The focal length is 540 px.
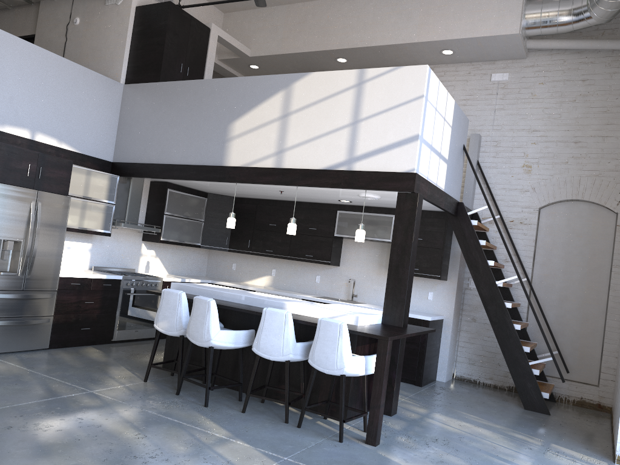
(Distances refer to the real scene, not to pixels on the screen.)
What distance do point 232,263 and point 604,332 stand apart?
564 cm

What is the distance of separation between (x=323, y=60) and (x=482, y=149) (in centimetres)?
290

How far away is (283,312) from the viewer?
4.63 meters

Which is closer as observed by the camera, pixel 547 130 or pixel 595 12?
pixel 595 12

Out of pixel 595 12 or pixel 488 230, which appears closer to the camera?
pixel 595 12

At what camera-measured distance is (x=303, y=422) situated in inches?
183

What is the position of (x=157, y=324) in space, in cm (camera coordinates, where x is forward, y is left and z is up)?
(528, 150, -82)

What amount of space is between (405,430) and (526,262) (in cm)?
355

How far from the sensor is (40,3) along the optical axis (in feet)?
28.1

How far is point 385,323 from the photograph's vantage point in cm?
532

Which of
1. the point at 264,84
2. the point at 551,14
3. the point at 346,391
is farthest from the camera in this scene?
the point at 551,14

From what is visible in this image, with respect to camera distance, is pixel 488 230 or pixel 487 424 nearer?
pixel 487 424

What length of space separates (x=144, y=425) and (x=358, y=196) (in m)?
3.86

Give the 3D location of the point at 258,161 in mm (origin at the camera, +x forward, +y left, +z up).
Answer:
(6259, 604, 919)

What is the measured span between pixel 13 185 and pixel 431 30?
18.4 feet

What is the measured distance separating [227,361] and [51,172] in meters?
2.89

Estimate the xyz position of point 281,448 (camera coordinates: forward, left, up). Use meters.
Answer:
(3.94, 0.21, -1.53)

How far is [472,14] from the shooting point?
7141 millimetres

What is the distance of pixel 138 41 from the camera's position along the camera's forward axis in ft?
24.6

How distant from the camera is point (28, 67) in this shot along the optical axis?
6272 mm

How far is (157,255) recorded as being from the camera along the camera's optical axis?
8.39m

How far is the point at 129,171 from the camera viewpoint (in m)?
7.23

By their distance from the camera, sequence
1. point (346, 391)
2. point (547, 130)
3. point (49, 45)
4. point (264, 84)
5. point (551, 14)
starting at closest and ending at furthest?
point (346, 391) < point (264, 84) < point (551, 14) < point (547, 130) < point (49, 45)
